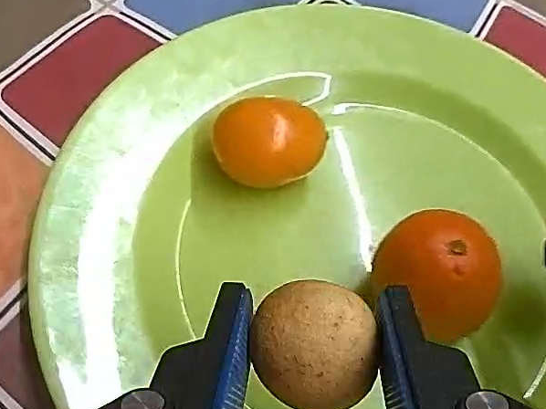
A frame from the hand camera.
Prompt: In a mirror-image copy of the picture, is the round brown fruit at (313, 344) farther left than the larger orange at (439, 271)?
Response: no

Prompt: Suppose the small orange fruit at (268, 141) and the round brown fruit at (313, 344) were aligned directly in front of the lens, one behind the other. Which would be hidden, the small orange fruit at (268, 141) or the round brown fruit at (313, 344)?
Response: the small orange fruit

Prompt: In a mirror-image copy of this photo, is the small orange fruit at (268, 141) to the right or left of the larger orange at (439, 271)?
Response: right

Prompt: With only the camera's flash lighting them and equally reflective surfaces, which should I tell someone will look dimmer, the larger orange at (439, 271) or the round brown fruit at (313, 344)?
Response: the larger orange

